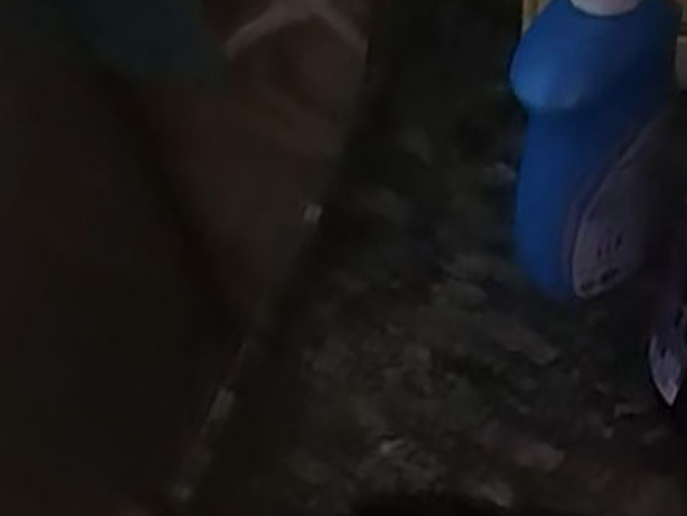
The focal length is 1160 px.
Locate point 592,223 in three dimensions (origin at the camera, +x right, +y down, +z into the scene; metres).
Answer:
(0.118, -0.016, 0.542)

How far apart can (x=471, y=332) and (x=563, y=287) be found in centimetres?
5.3

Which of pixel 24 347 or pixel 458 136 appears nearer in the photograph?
pixel 458 136

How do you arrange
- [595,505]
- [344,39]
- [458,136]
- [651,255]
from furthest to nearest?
[344,39] → [458,136] → [651,255] → [595,505]

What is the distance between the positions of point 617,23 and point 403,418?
21.9cm

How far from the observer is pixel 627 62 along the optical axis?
47.2 cm

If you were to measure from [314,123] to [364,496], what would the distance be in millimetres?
446

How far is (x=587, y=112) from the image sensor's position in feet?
1.58

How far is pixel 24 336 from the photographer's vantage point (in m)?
0.81

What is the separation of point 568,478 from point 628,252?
0.386 ft

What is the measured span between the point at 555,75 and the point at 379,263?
0.18 metres

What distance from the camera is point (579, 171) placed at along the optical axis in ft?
1.68

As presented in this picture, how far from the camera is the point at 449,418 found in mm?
564

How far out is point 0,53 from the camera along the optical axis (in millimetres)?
768

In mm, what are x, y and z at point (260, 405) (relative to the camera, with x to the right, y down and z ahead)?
(-39, 70, 564)

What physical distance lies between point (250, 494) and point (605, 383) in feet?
0.59

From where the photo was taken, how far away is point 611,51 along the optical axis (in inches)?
18.33

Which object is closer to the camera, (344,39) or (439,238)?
(439,238)

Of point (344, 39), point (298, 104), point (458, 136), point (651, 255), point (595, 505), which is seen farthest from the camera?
point (298, 104)

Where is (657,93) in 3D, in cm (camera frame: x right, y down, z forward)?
(13.7, -7.2, 49.5)

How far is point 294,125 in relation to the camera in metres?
0.94

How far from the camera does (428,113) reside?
701 millimetres

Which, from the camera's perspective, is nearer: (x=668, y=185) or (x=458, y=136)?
(x=668, y=185)
